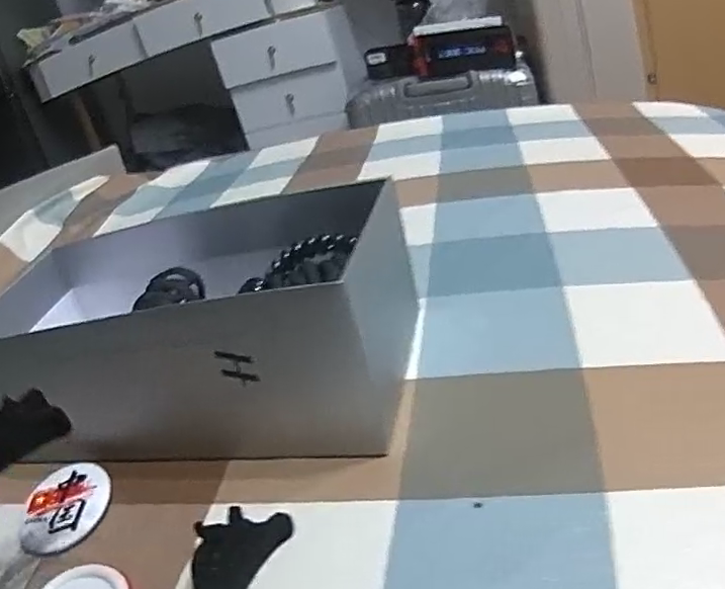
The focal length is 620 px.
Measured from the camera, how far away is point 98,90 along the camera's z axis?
2.085 m

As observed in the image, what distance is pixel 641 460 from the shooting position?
6.89 inches

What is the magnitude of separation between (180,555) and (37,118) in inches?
82.25

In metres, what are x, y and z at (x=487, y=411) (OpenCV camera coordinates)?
(0.044, 0.039, 0.211)

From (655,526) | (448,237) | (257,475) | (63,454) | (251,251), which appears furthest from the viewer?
(448,237)

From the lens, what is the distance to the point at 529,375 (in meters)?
0.223

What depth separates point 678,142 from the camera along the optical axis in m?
0.441

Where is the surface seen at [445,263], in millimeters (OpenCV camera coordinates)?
(42, -17, 320)

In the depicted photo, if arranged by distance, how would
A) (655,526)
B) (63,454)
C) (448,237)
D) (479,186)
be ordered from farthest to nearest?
(479,186) → (448,237) → (63,454) → (655,526)

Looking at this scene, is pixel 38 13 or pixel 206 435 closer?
pixel 206 435

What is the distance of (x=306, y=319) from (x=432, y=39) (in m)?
1.400

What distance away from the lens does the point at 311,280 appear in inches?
9.01

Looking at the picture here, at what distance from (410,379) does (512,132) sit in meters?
0.355

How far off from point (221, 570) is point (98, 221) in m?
0.495

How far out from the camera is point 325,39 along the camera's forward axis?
166.8 cm

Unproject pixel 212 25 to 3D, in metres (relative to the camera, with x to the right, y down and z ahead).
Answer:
(-0.391, -0.791, 1.643)

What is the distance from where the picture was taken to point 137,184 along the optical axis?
2.148 feet

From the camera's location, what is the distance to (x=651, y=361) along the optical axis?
0.217 meters

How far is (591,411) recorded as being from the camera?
200 mm

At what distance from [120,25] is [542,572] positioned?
191.5 centimetres

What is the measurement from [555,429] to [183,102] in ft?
7.442

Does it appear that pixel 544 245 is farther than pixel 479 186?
No

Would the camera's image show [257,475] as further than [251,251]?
No
